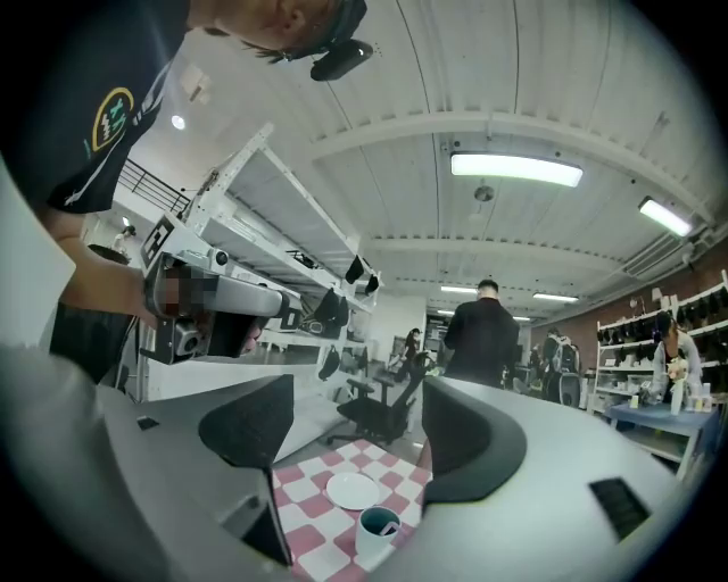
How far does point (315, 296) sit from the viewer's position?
71.74 inches

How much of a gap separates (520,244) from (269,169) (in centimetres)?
339.4

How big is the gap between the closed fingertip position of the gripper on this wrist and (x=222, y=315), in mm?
165

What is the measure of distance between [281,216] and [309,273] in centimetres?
56.4

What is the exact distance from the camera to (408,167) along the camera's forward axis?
1635 mm

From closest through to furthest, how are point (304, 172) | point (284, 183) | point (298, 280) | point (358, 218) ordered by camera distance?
point (284, 183) < point (298, 280) < point (304, 172) < point (358, 218)

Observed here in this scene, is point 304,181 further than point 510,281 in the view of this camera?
No

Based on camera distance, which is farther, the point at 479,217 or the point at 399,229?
the point at 399,229

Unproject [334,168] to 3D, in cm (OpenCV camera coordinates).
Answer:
(-35.8, -147.8, 184.3)

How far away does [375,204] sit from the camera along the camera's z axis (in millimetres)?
2325

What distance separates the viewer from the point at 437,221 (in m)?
2.34

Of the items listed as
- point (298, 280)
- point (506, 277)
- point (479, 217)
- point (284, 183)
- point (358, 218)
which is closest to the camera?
point (284, 183)

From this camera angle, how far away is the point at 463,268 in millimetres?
3427

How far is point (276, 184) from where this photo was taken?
85.1 cm

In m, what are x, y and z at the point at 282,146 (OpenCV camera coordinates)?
(-0.890, -1.563, 1.447)

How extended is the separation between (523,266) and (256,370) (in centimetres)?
442.4

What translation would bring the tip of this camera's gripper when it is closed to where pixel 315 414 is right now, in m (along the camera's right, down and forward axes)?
(-0.535, 1.353, 1.524)

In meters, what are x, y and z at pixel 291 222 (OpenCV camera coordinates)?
(-0.576, -0.531, 1.256)

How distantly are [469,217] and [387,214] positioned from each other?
1.19 m

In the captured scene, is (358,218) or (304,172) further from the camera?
(358,218)

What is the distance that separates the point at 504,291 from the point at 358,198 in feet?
14.44

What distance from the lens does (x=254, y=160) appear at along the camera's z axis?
2.204ft

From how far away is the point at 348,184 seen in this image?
2062mm

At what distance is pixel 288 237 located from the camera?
152.4 cm

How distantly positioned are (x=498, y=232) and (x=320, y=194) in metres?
2.64

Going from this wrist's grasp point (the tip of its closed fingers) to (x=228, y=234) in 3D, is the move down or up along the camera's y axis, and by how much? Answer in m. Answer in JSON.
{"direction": "up", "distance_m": 0.299}

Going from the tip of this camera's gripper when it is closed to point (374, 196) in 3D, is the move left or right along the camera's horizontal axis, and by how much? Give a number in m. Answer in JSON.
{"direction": "right", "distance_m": 0.152}
